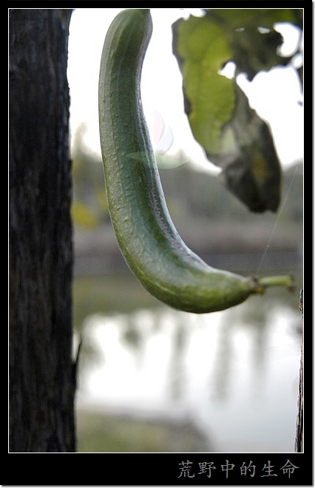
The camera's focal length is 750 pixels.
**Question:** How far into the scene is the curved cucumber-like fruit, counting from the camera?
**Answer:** 407 millimeters.

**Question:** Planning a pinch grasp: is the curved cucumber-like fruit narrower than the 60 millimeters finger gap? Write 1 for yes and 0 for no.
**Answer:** 1

